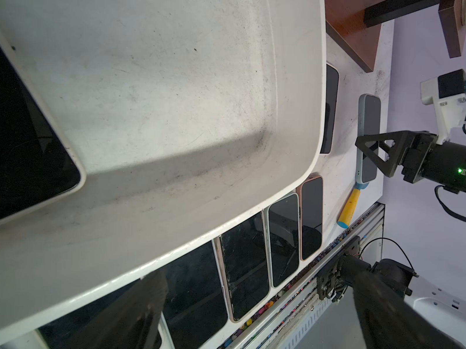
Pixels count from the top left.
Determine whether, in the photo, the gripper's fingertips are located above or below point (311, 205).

below

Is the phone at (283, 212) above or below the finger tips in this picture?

above

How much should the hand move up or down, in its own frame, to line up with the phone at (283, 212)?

down: 11.6 centimetres

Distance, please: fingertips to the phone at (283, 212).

23.4 centimetres

